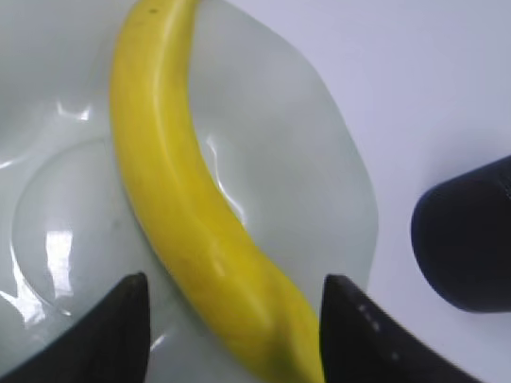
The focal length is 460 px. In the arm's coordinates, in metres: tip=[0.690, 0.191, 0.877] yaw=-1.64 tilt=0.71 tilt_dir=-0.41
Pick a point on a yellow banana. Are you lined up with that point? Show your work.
Yellow banana: at (178, 192)
Going straight down, the gripper lands at: (169, 321)
Error right in the picture ≈ -0.004 m
Error up in the picture ≈ 0.050 m
Picture right, in the arm's axes = (cos(yaw), sin(yaw)) = (cos(-1.64), sin(-1.64)) = (-0.069, -0.998)
Picture up, in the arm's axes = (-sin(yaw), cos(yaw)) = (0.998, -0.069)
Move = error right · picture right + error up · picture up = -0.004 · (-0.069, -0.998) + 0.050 · (0.998, -0.069) = (0.050, 0.001) m
New position = tip + move = (0.690, 0.191) + (0.050, 0.001) = (0.740, 0.192) m
Length of the move = √(0.050² + 0.001²) = 0.050 m
Lined up (within 0.02 m)? 0.050 ≥ 0.02, so no
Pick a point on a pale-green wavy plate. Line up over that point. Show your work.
Pale-green wavy plate: at (17, 114)
Going straight down, the gripper lands at: (169, 321)
Error right in the picture ≈ -0.075 m
Error up in the picture ≈ 0.090 m
Picture right, in the arm's axes = (cos(yaw), sin(yaw)) = (cos(-1.64), sin(-1.64)) = (-0.069, -0.998)
Picture up, in the arm's axes = (-sin(yaw), cos(yaw)) = (0.998, -0.069)
Move = error right · picture right + error up · picture up = -0.075 · (-0.069, -0.998) + 0.090 · (0.998, -0.069) = (0.095, 0.069) m
New position = tip + move = (0.690, 0.191) + (0.095, 0.069) = (0.785, 0.260) m
Length of the move = √(0.095² + 0.069²) = 0.117 m
Already lined up (within 0.02 m)? 0.117 ≥ 0.02, so no
